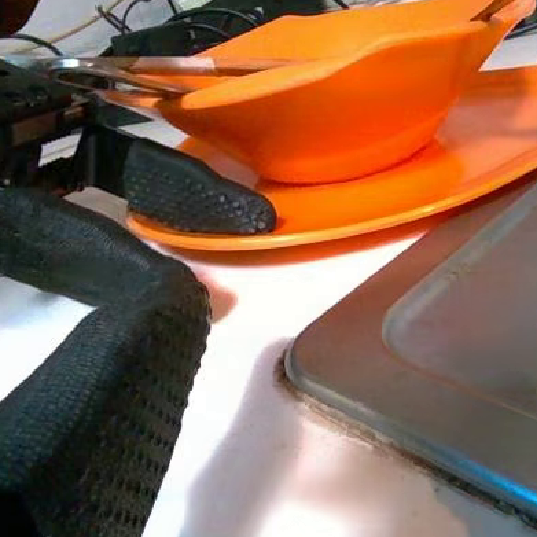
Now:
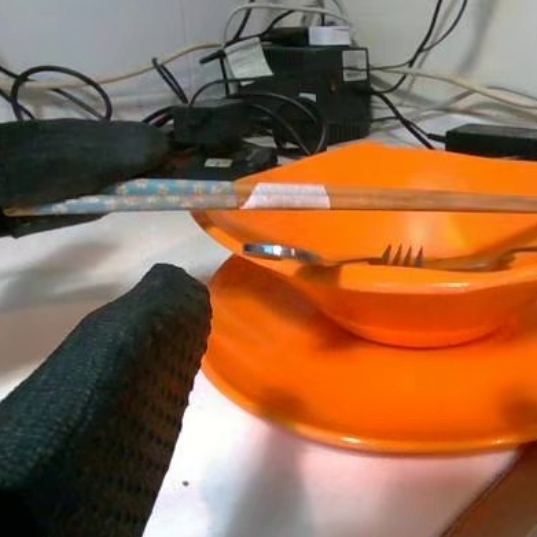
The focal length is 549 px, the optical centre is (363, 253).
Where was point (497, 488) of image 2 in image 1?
[390, 264]
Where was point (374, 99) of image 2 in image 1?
[324, 1]
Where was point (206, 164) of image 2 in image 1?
hidden
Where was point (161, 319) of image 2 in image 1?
on the gripper
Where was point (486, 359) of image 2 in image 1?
[398, 173]
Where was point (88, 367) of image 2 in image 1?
on the gripper
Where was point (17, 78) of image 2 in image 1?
out of view
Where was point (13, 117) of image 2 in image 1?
out of view
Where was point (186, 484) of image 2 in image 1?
hidden
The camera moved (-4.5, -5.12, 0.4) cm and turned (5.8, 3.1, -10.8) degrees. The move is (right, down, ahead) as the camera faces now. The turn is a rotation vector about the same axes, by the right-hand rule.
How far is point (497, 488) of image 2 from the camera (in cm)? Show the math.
Same point in image 1: (390, 264)
Lens distortion: small
Corrected for the turn = (390, 264) rotated by (-5.8, -3.1, 10.8) degrees = (353, 322)
Parallax in y = 322 - 488 = -166 px
Pixels from centre = 322 - 253 = 69 px
Depth = (focal length * move down - pixels from centre * move ahead) / parallax = (549 * (-5.12) - 69 * 0.4) / (-166) = (-2810.88 - 27.6) / (-166) = -2838.48 / (-166) = 17.1 cm
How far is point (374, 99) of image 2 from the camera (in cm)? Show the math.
Same point in image 1: (324, 1)
Lens distortion: small
Corrected for the turn = (324, 1) rotated by (-5.8, -3.1, 10.8) degrees = (337, 59)
Parallax in y = 59 - 99 = -40 px
Pixels from centre = 59 - 253 = -194 px
Depth = (focal length * move down - pixels from centre * move ahead) / parallax = (549 * (-5.12) - (-194) * 0.4) / (-40) = (-2810.88 - (-77.6)) / (-40) = -2733.28 / (-40) = 68.3 cm
